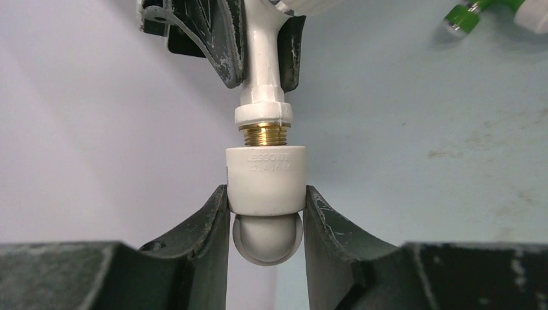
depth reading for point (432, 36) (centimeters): 42.7
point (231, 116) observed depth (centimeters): 73.4
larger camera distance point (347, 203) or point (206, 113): point (206, 113)
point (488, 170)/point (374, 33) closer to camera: point (488, 170)
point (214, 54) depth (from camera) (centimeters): 13.1
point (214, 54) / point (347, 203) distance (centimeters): 50.0
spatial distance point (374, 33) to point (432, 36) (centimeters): 12.4
